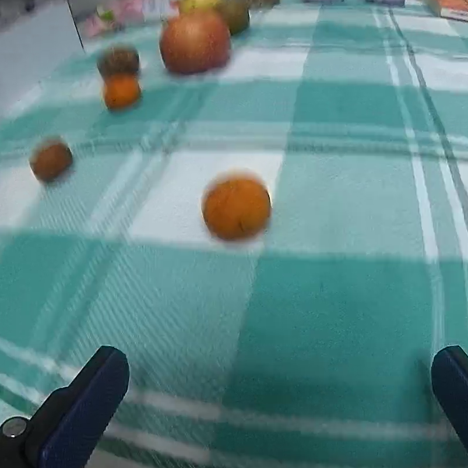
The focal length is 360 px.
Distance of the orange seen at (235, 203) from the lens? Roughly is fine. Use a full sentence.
The orange seen at (235, 203) lies at roughly 16 centimetres from the camera.

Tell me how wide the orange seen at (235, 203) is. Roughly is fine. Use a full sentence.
To grasp the orange seen at (235, 203), the gripper must open about 3 centimetres.

